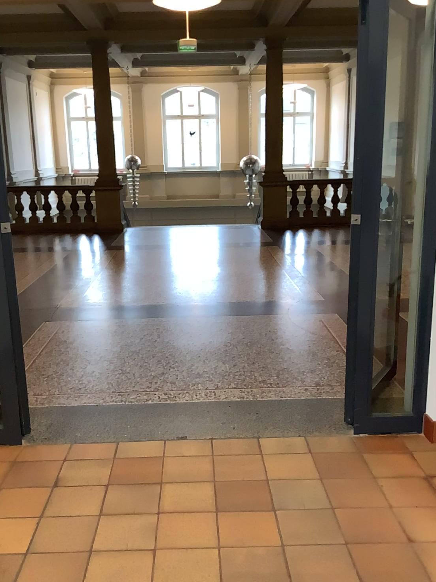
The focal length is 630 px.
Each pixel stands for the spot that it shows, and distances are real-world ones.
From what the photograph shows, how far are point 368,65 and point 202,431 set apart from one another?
206 cm

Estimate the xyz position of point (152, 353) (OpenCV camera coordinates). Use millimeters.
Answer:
(-496, 475, 4755)

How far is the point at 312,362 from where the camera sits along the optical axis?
4.57 metres

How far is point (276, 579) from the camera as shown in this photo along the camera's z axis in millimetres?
2275

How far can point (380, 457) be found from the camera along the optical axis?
10.4 ft

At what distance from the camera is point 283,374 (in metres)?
4.34

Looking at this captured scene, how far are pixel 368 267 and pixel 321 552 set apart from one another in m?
1.53

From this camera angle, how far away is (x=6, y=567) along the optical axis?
235 cm

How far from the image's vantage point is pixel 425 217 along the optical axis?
10.5 feet

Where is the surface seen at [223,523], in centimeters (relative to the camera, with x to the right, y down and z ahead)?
(2, 97, 262)

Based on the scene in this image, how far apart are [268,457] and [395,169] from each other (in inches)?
78.9

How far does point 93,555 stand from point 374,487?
50.9 inches

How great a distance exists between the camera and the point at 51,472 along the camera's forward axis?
304 cm

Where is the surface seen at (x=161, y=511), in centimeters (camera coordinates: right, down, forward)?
(-25, 95, 272)

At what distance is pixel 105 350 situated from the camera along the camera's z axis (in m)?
4.84

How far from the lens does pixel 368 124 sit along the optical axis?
10.1 ft
